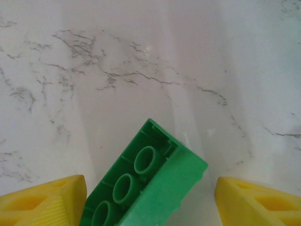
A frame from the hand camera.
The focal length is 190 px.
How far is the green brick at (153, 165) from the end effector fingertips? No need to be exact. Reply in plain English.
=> Looks like 2 centimeters.
